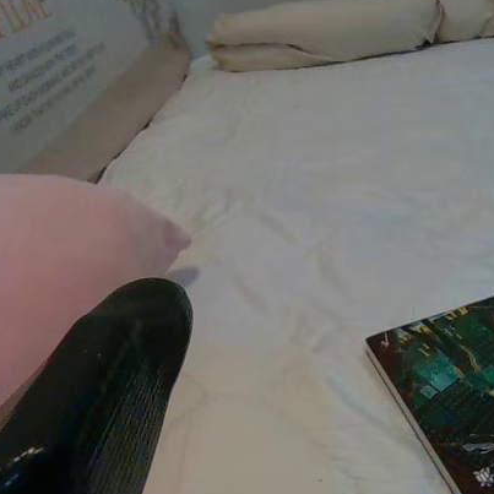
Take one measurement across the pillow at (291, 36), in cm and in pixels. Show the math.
Real span ≈ 50.7 cm
Edge pixels: (211, 52), (438, 9)
Span in pixels = √((438 − 211)² + (52 − 9)²) = 231 px
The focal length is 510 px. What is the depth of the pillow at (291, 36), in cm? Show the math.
Distance from the camera = focal length × real span / span in pixels = 510 × 50.7 / 231 = 111.9 cm
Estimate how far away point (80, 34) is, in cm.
81.3
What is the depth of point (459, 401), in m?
0.319
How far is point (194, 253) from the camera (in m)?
0.515
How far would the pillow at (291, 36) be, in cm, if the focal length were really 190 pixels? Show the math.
Distance from the camera = focal length × real span / span in pixels = 190 × 50.7 / 231 = 41.7 cm
